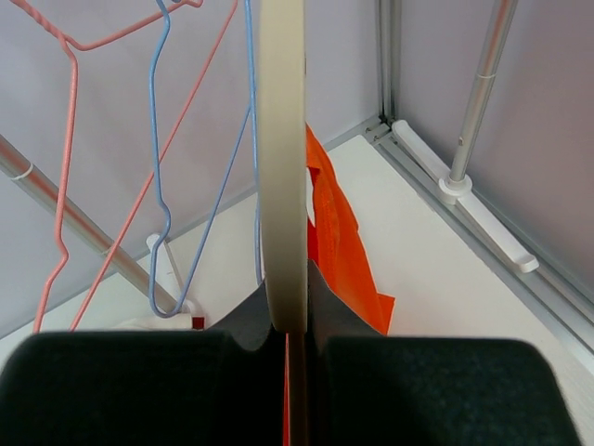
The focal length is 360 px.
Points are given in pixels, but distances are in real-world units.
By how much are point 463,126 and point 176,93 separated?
42.1cm

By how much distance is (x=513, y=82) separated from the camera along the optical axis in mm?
468

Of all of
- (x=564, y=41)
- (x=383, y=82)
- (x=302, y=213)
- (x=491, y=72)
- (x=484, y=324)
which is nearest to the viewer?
(x=302, y=213)

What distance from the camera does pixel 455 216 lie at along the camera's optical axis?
0.62m

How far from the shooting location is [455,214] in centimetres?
62.3

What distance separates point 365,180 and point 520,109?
0.28 meters

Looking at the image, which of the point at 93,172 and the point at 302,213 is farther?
the point at 93,172

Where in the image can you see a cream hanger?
(281, 158)

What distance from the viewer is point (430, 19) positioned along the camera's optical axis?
54.7 cm

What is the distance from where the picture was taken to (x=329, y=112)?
71.2cm

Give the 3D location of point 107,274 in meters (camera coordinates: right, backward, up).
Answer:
(-0.376, -0.699, -0.095)

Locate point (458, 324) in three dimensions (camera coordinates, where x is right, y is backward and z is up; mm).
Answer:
(231, -527, -145)

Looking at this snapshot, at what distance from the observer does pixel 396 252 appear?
605 millimetres

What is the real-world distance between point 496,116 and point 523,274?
24.2cm

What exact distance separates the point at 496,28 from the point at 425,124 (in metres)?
0.32

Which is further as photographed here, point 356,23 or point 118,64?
point 356,23

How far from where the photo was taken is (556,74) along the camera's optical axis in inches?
16.21

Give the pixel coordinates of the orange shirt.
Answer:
[339,242]

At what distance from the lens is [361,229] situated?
0.64 metres
